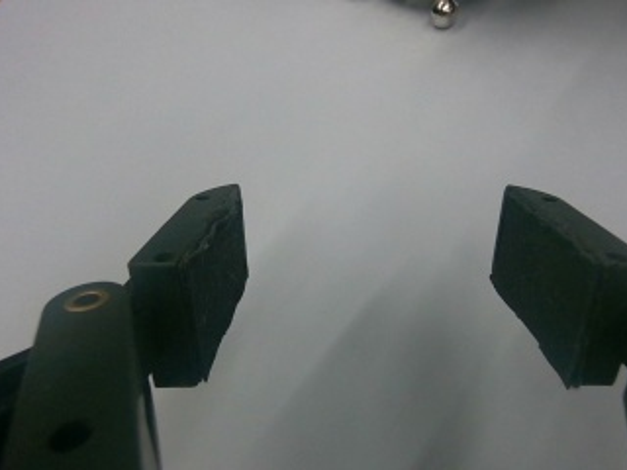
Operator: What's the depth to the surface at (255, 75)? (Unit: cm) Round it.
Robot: 20
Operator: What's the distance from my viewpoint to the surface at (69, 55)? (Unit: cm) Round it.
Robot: 25
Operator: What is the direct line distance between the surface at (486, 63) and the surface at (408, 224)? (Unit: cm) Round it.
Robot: 8
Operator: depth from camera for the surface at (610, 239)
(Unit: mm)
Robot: 75
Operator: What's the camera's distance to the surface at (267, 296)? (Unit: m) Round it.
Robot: 0.14
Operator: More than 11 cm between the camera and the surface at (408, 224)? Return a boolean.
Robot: true
